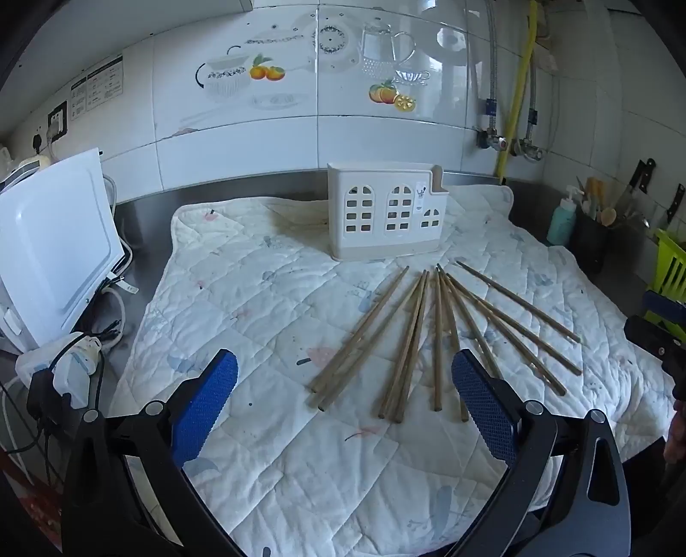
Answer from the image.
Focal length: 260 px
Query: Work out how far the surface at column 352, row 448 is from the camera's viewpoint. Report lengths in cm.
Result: 17.4 centimetres
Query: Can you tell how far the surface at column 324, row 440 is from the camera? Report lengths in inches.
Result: 7.0 inches
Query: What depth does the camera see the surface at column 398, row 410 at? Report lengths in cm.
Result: 20.0 centimetres
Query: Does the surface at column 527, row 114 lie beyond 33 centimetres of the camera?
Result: yes
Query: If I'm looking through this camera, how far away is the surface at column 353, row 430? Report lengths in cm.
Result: 18.7 centimetres
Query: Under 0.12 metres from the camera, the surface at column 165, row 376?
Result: no
